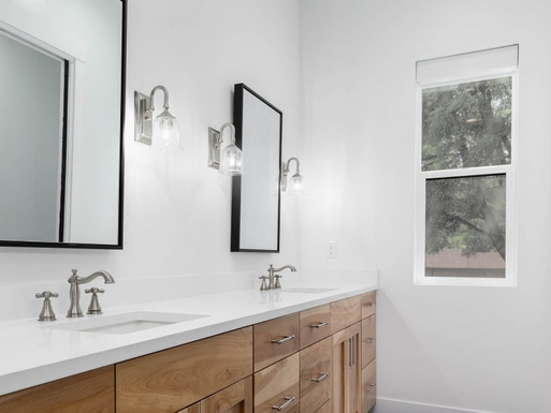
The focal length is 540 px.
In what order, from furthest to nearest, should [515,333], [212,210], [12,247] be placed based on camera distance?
[515,333] → [212,210] → [12,247]

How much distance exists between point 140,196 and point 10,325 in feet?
2.72

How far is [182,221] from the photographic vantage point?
238cm

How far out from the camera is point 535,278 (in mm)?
3265

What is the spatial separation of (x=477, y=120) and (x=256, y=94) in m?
1.41

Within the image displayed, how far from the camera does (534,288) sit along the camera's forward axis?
128 inches

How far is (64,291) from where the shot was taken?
166cm

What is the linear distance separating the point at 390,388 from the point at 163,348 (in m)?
2.64

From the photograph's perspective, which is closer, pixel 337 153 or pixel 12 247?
pixel 12 247

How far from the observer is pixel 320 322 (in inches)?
93.6

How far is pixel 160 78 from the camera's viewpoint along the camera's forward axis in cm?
227

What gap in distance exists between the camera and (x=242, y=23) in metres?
3.07

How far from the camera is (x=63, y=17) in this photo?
1.71 m

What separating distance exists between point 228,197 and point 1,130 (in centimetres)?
147

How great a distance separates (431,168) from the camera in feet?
11.9

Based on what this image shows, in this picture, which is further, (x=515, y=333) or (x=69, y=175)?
(x=515, y=333)

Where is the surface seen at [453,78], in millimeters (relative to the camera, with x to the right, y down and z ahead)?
(1058, -765, 3581)

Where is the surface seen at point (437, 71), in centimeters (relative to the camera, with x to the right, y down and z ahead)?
(97, -82, 361)

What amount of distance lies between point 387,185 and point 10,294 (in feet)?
8.63

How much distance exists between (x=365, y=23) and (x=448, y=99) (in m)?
0.75

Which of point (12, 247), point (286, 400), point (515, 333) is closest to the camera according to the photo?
point (12, 247)

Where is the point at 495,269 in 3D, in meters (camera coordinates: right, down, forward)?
(1.29, 0.39, 3.44)

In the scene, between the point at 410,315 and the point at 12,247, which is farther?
the point at 410,315
